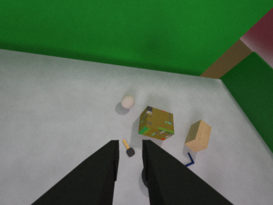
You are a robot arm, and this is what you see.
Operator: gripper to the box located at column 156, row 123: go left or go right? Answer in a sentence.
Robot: Relative to the gripper, the box located at column 156, row 123 is on the right.
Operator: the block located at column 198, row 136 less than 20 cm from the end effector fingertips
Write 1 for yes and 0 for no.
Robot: 0
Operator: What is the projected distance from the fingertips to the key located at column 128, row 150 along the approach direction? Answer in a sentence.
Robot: In the gripper's forward direction, the gap from the tips to the key located at column 128, row 150 measures 19.4 cm.
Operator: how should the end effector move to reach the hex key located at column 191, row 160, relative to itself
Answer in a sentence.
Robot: To bring the fingertips to the hex key located at column 191, row 160, the gripper must move 17.8 cm right, 18.4 cm down and 22.4 cm forward.
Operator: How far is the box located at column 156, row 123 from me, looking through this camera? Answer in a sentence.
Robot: The box located at column 156, row 123 is at a depth of 33.3 cm.
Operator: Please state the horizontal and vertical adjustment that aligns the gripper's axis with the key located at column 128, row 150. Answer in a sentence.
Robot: The lateral and vertical move bringing the gripper in line with the key located at column 128, row 150 is 0.3 cm left and 13.1 cm down.
